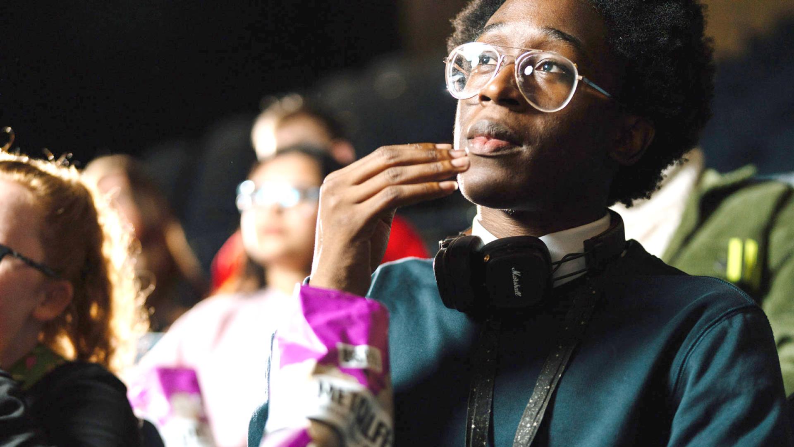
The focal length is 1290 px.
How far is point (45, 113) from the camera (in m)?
1.365
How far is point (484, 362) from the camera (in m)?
1.177
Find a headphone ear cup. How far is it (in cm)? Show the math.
Position in the image: (460, 274)
Opposite edges: (459, 310), (460, 236)
Size in pixels = sqrt((460 - 459)^2 + (310 - 236)^2) = 74 px
Physical size: about 6.7 cm
Depth = focal length * physical size / size in pixels = 1290 * 6.7 / 74 = 116.8 cm
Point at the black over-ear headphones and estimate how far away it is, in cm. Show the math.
Position in the image: (512, 269)
Opposite edges: (436, 283), (625, 245)
Size in pixels = sqrt((625 - 436)^2 + (283 - 245)^2) = 193 px
Physical size: about 17.4 cm
Depth = focal length * physical size / size in pixels = 1290 * 17.4 / 193 = 116.3 cm
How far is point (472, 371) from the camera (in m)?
1.183
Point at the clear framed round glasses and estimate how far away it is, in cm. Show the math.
Position in the image: (529, 74)
Opposite edges: (444, 61), (611, 94)
Size in pixels = sqrt((611 - 444)^2 + (94 - 61)^2) = 170 px
Physical size: about 15.7 cm
Depth = focal length * physical size / size in pixels = 1290 * 15.7 / 170 = 119.1 cm
